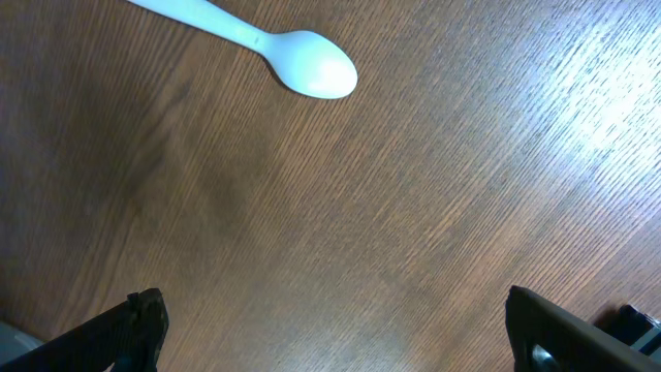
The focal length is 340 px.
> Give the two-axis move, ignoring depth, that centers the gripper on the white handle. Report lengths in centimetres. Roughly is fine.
5 centimetres to the left, 7 centimetres up
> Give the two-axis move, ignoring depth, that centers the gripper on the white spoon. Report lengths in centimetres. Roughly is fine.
1 centimetre to the left, 5 centimetres up
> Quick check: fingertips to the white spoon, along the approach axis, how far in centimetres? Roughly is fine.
13 centimetres
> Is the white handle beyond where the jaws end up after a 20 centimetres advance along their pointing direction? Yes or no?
No
